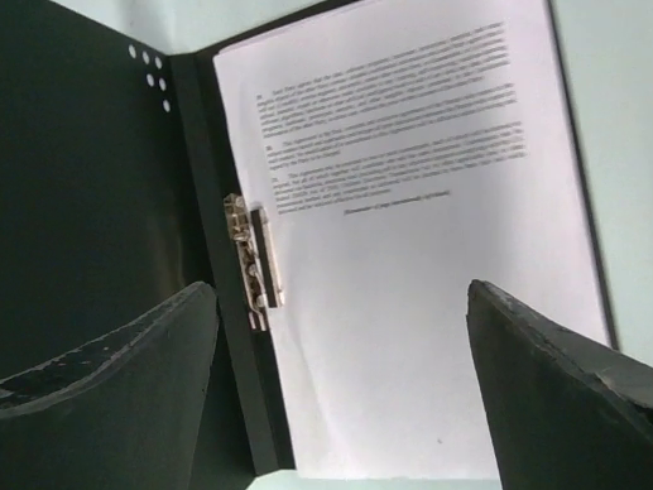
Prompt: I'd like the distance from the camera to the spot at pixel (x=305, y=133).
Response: 35.5 centimeters

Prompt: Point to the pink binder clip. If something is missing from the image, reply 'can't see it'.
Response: can't see it

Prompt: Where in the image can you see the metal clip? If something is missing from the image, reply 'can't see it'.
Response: (x=251, y=262)

